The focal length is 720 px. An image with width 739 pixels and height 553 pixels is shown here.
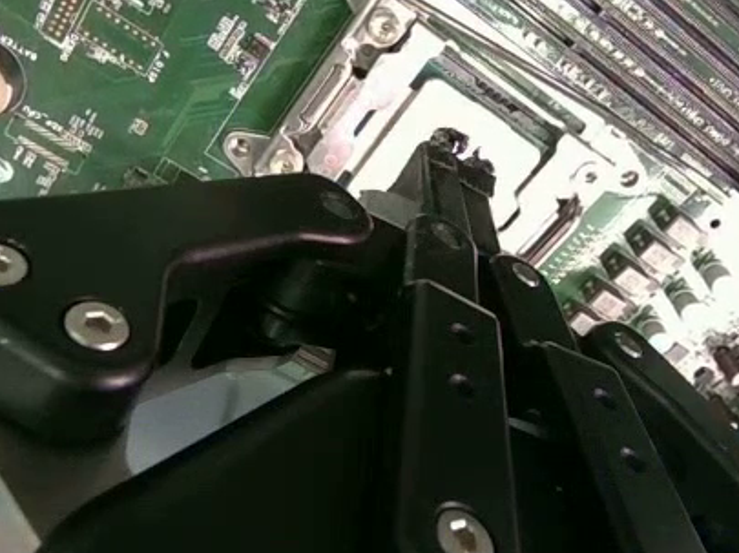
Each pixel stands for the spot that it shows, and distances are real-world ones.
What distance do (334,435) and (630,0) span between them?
14.3 cm

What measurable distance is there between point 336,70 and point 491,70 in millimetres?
39

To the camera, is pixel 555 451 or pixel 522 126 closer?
pixel 555 451

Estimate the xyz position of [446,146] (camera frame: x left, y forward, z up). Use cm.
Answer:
(-2.0, 18.9, 3.4)

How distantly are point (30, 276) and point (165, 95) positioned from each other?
128mm

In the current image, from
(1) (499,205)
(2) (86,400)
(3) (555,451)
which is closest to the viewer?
(2) (86,400)

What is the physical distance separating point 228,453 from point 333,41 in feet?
0.44

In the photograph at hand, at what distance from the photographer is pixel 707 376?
0.790 feet

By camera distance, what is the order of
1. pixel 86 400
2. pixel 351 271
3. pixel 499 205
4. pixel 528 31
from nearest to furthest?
1. pixel 86 400
2. pixel 351 271
3. pixel 528 31
4. pixel 499 205

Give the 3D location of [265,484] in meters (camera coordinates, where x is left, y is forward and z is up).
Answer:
(0.010, 0.071, -0.020)

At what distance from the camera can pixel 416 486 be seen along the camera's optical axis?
6.9cm

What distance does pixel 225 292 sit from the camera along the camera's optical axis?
9.8 cm

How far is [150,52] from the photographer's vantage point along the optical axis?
0.18 m

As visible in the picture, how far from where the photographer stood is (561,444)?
8.9cm

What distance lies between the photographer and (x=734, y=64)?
7.10 inches

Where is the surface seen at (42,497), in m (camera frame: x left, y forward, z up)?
(0.030, 0.067, -0.020)

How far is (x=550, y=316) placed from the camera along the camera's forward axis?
114 millimetres

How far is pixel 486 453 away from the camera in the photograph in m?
0.08

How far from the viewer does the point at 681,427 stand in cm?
10.5

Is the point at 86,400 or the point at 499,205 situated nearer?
the point at 86,400

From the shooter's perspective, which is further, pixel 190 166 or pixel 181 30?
pixel 190 166

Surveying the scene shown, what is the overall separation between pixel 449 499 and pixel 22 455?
4.1cm

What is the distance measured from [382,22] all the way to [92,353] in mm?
128
